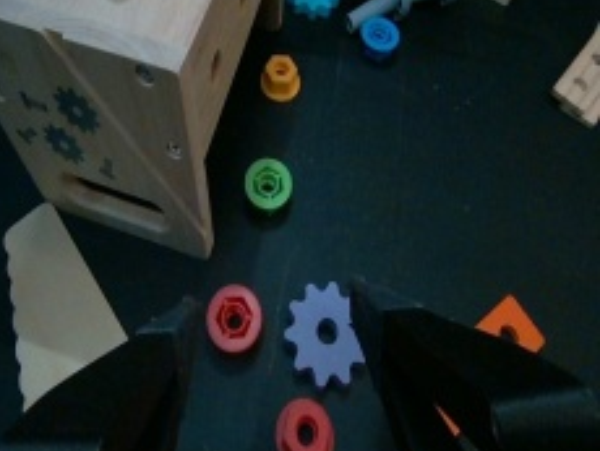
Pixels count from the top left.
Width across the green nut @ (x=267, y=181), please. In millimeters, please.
Approx. 31 mm
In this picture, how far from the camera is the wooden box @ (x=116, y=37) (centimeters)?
Approx. 16.8 cm
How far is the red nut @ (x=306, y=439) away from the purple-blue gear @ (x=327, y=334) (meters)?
Approx. 0.048 m
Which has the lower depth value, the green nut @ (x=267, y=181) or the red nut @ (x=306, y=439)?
The red nut
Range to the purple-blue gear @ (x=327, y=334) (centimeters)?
Approx. 24.7 cm
